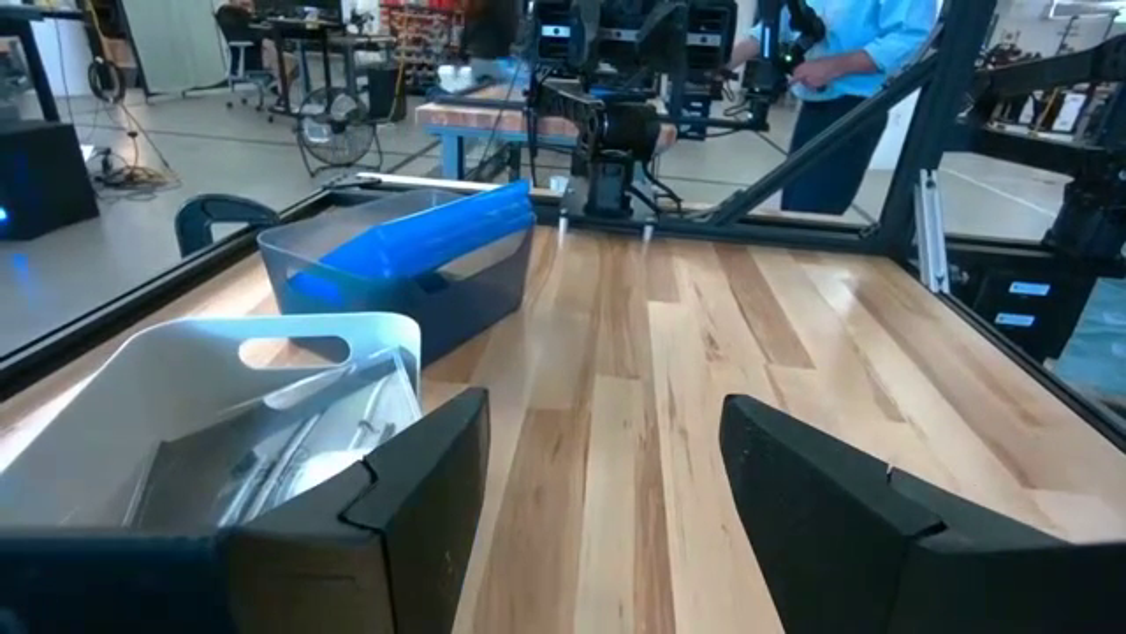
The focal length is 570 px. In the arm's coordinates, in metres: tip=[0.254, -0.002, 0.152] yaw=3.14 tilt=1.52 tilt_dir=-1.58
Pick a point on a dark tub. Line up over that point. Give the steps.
Dark tub: at (447, 294)
Spot straight below the gripper: below the image
Offset right in the image ≈ -0.094 m
Offset up in the image ≈ 0.312 m
Image right, in the arm's axes = (cos(yaw), sin(yaw)) = (cos(3.14), sin(3.14)) = (-1.000, 0.002)
Image up, in the arm's axes = (-sin(yaw), cos(yaw)) = (-0.002, -1.000)
Move = offset right · image right + offset up · image up = -0.094 · (-1.000, 0.002) + 0.312 · (-0.002, -1.000) = (0.093, -0.312) m
Goal = tip + move = (0.254, -0.002) + (0.093, -0.312) = (0.347, -0.314) m
Distance to move = √(0.093² + (-0.312)²) = 0.326 m
Lined up before moving (within 0.02 m)? 0.326 ≥ 0.02, so no
